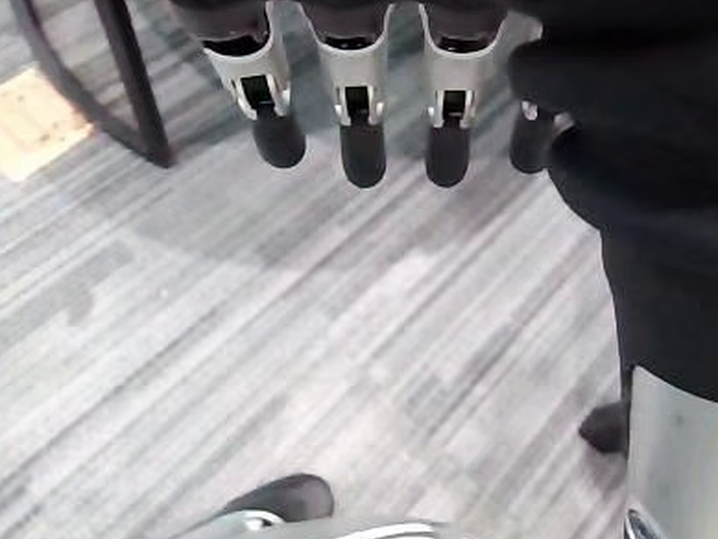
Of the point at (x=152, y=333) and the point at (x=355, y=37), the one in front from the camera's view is the point at (x=355, y=37).
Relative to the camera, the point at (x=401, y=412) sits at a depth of 572 mm.
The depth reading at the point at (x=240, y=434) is 550 mm.
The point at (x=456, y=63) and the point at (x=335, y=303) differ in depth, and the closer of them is the point at (x=456, y=63).
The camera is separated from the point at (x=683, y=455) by 76 mm.
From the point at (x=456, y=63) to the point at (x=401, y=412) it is 476 mm.
